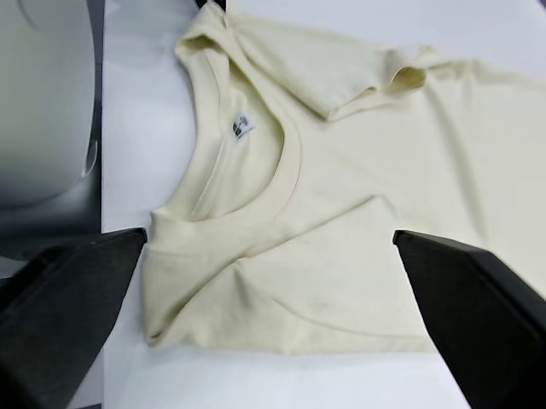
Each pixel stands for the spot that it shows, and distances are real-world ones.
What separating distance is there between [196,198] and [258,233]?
0.159 feet

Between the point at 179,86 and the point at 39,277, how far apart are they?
189 millimetres

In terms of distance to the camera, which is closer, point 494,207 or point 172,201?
point 172,201

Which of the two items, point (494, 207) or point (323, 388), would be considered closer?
point (323, 388)

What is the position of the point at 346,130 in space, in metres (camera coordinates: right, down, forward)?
(0.069, -0.081, 0.237)

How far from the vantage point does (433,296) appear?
0.08 metres

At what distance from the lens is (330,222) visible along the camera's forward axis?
0.659 ft

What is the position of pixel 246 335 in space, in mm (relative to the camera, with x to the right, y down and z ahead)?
(-16, 72, 160)

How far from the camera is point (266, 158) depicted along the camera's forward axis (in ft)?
0.67

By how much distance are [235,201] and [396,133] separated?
0.17 m

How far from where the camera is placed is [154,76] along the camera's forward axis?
0.20 meters

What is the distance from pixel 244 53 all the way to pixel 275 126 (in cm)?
7.5

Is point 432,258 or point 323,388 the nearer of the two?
point 432,258

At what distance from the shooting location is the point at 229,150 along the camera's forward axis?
195 millimetres

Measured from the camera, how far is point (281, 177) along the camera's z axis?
0.20 metres

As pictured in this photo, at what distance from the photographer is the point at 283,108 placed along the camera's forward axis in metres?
0.22

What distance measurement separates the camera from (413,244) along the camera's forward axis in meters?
0.09
